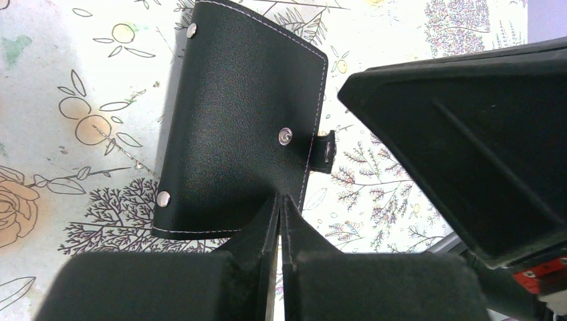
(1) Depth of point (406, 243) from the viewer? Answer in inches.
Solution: The depth is 9.9 in.
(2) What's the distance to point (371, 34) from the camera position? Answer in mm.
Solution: Depth: 211 mm.
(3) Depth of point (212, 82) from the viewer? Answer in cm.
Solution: Around 12.3 cm.
